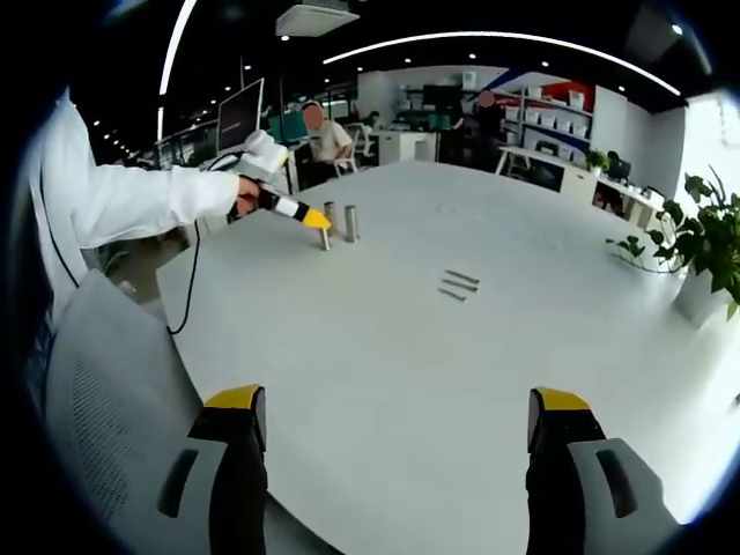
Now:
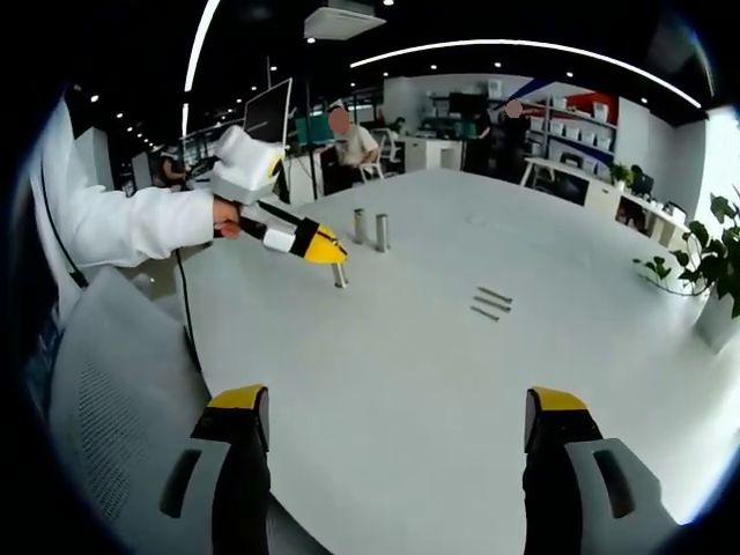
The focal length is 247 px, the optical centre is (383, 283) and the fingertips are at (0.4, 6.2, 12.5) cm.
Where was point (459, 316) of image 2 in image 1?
[426, 300]
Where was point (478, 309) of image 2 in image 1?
[445, 291]
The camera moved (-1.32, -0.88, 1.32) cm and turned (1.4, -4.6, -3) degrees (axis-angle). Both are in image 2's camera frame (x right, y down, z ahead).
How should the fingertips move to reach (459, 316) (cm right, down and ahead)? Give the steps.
In image 1: (426, 300)
Lens distortion: too large to triangulate
Estimated depth ≈ 28.8 cm
Right of the camera ≈ 9.1 cm
Down from the camera ≈ 4.1 cm
From the fingertips = (right, down, depth) - fingertips = (9.1, 4.1, 28.8) - (0.4, 6.2, 12.5) = (8.7, -2.1, 16.3) cm
If I closed now, would that point be between the fingertips? no
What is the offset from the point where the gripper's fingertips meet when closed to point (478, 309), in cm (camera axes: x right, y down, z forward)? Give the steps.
In image 1: (445, 291)
Lens distortion: too large to triangulate
Estimated depth ≈ 29.7 cm
Right of the camera ≈ 12.0 cm
Down from the camera ≈ 3.3 cm
From the fingertips = (right, down, depth) - fingertips = (12.0, 3.3, 29.7) - (0.4, 6.2, 12.5) = (11.6, -2.9, 17.2) cm
If I closed now, would that point be between the fingertips? no
